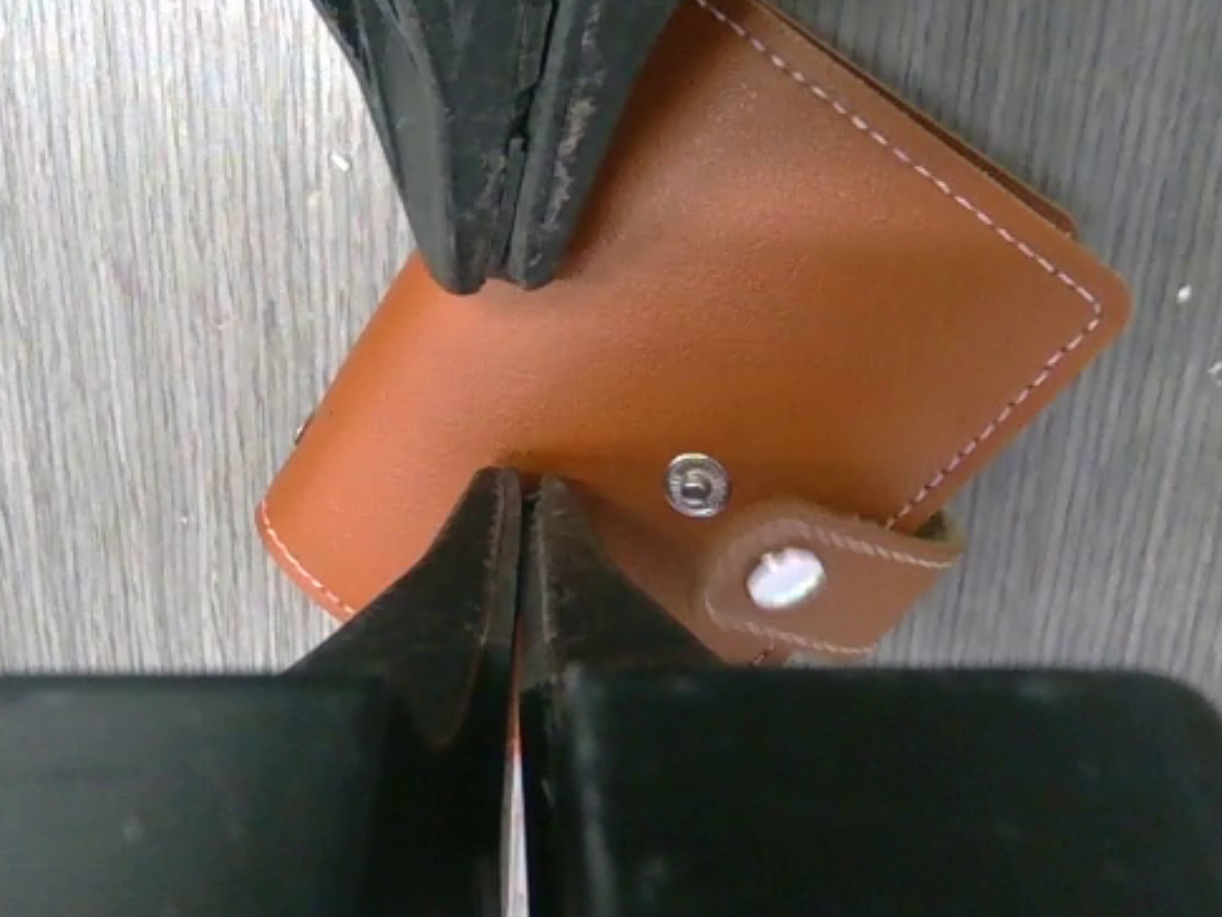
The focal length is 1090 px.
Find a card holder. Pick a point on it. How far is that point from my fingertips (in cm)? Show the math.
Where the fingertips would meet: at (516, 496), depth ~ 14.9 cm
Card holder: at (822, 311), depth ~ 13.1 cm
Ahead = object depth - fingertip depth = 13.1 - 14.9 = -1.8 cm
Right of the fingertips ~ 3.7 cm
Down from the fingertips ~ -2.4 cm
Total distance = sqrt(ahead**2 + right**2 + down**2) = sqrt((-1.8)**2 + 3.7**2 + (-2.4)**2) = 4.8 cm
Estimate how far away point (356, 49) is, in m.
0.128
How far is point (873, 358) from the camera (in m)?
0.131
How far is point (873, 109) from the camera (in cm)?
12.4
